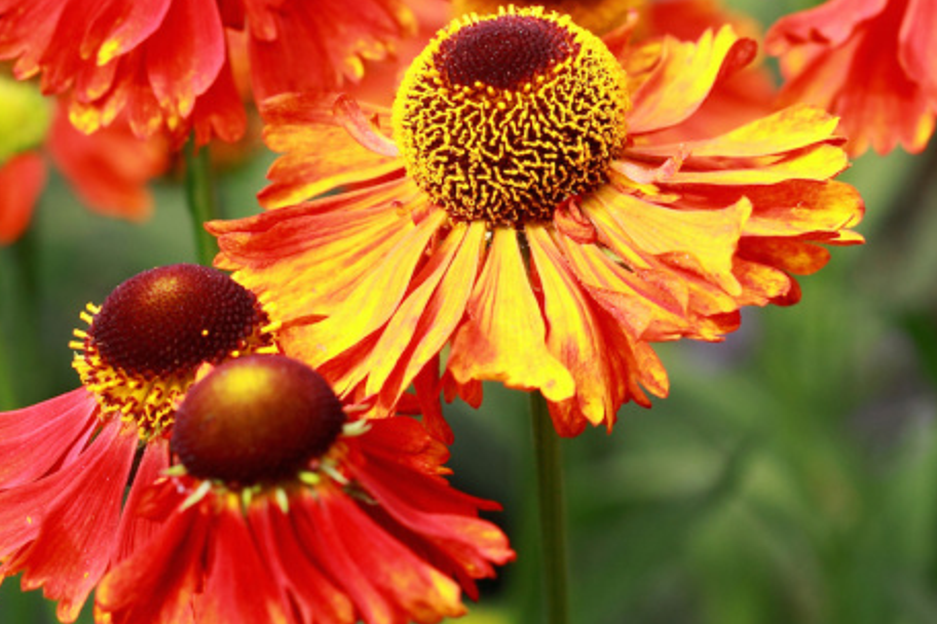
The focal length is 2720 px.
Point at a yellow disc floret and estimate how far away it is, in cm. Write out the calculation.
Pixel: (510, 115)
Edge pixels: (399, 154), (623, 79)
Span in pixels = √((623 − 399)² + (154 − 79)²) = 236 px
Actual span ≈ 2.0 cm
Depth = focal length × actual span ÷ span in pixels = 2720 × 2.0 ÷ 236 = 23.1 cm
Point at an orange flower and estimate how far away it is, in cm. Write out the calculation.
Pixel: (533, 218)
Edge pixels: (225, 255), (847, 187)
Span in pixels = √((847 − 225)² + (255 − 187)²) = 626 px
Actual span ≈ 5.2 cm
Depth = focal length × actual span ÷ span in pixels = 2720 × 5.2 ÷ 626 = 22.6 cm
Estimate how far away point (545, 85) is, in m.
0.227
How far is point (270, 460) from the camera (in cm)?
19.9
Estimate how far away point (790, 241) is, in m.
0.222
